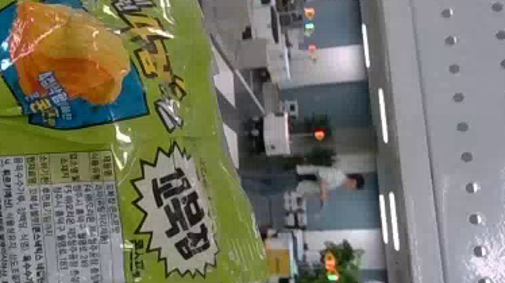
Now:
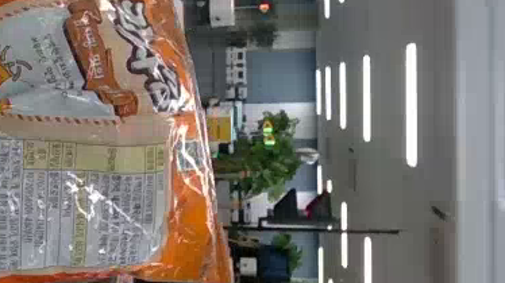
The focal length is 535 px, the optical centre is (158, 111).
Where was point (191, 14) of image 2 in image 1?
[245, 141]
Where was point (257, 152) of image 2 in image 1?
out of view
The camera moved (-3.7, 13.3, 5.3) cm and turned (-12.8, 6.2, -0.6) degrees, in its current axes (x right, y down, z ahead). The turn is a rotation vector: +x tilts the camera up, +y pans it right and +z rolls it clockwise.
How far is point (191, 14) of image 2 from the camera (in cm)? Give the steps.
Match in image 1: (245, 141)
Lens distortion: small
Without the rotation = (245, 141) rotated by (12.8, -6.2, 0.6) degrees = (187, 21)
Shift in y = 21 - 14 = 7 px, too small to triangulate
Depth by eye ~ 778.4 cm
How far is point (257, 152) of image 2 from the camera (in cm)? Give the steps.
Match in image 1: out of view, so can't triangulate
Depth by eye ~ 762.8 cm
